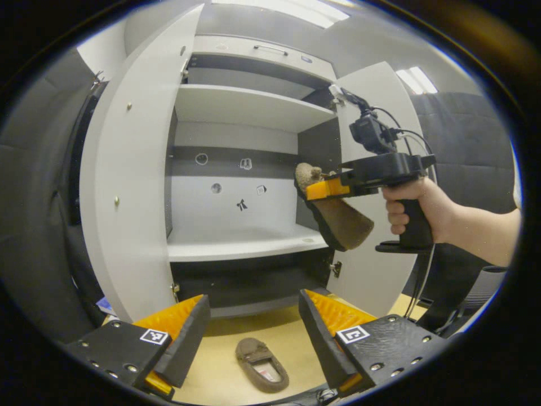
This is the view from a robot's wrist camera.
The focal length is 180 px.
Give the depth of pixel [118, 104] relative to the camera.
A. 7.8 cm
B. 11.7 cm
A
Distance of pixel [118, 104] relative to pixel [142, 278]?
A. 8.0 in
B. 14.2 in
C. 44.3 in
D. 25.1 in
A
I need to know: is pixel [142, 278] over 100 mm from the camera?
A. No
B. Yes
B
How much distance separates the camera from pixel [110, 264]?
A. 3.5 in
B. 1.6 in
A
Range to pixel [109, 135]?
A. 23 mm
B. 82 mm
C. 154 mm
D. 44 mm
B
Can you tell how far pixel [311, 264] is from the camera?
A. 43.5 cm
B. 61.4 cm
B
